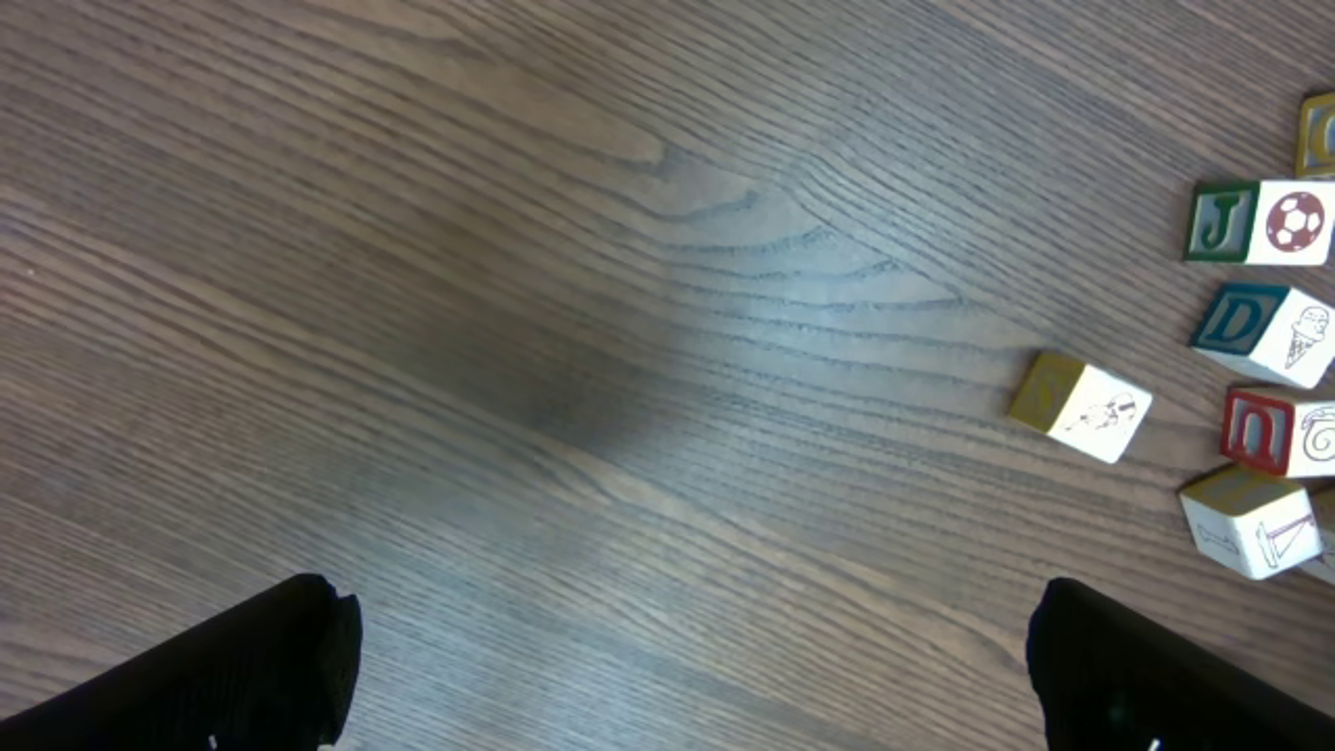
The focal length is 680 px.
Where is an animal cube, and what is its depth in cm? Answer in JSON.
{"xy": [1077, 403], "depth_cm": 25.0}
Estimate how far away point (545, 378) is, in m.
0.27
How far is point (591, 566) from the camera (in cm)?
28.4
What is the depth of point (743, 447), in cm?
27.8
